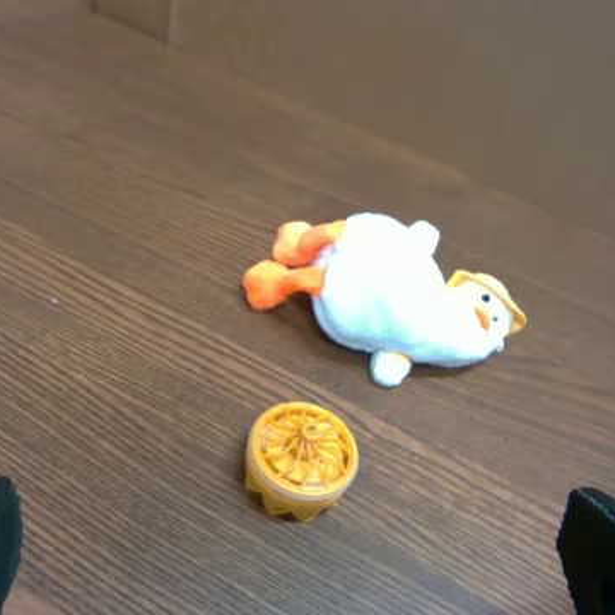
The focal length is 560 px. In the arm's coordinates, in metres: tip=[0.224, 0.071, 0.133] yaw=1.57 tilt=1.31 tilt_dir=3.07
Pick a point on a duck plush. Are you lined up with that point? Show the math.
Duck plush: pixel (407, 316)
Going straight down, the gripper lands: below the image
Gap right in the image: about 0.092 m
Gap up in the image: about 0.181 m
Image right, in the arm's axes = (cos(yaw), sin(yaw)) = (cos(1.57), sin(1.57)) = (0.001, 1.000)
Image up, in the arm's axes = (-sin(yaw), cos(yaw)) = (-1.000, 0.001)
Move = gap right * image right + gap up * image up = 0.092 * (0.001, 1.000) + 0.181 * (-1.000, 0.001) = (-0.181, 0.092) m
Target = tip + move = (0.224, 0.071) + (-0.181, 0.092) = (0.043, 0.163) m
Distance to move = sqrt((-0.181)^2 + 0.092^2) = 0.203 m
Lined up (within 0.02 m)? 0.203 >= 0.02, so no
